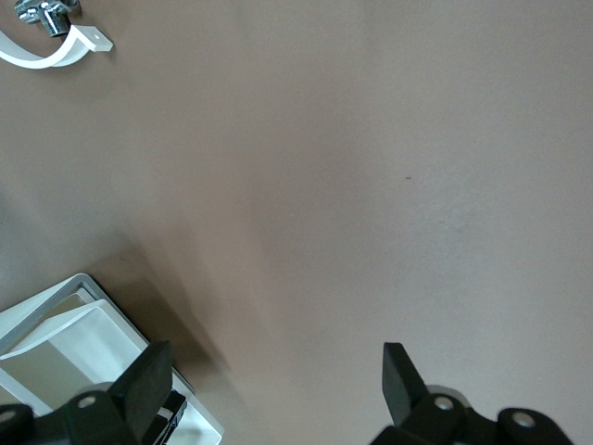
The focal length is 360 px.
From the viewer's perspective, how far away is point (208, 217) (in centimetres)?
41.1

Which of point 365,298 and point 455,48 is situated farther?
point 365,298

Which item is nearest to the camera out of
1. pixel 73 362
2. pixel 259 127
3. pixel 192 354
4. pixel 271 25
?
pixel 271 25

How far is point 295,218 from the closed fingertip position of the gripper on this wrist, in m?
0.228

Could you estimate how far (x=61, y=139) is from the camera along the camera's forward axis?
0.409m

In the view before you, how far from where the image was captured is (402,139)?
0.312 metres

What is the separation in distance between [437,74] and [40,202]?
0.498 metres

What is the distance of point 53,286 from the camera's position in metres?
0.520

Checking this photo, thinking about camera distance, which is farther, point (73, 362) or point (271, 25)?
point (73, 362)

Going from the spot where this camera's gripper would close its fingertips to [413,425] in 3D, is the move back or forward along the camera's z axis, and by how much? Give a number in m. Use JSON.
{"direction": "back", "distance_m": 0.068}

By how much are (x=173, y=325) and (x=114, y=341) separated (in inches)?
3.26

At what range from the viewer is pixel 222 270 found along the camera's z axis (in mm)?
447

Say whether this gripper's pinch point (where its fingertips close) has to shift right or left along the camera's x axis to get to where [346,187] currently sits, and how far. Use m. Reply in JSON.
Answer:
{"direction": "right", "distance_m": 0.055}

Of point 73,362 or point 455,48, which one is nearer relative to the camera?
point 455,48

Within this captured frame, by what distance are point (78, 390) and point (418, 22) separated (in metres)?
0.596

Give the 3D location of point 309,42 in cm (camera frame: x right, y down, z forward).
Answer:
(0.8, -15.1, 29.2)

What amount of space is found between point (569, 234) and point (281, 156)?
269 mm

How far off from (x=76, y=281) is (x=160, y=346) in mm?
437

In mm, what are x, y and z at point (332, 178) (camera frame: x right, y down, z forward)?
(32, -46, 347)

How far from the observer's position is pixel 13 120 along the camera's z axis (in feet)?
1.355

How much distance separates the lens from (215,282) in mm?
461

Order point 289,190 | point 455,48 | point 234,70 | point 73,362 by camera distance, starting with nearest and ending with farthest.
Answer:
1. point 455,48
2. point 234,70
3. point 289,190
4. point 73,362

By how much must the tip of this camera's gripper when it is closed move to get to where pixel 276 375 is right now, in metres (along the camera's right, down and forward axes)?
(-0.023, 0.157, 0.362)

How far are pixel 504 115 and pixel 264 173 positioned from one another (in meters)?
0.217

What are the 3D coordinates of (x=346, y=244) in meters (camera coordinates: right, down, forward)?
(0.050, 0.019, 0.380)

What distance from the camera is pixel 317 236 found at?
1.264ft

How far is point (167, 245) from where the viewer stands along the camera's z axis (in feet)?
1.478
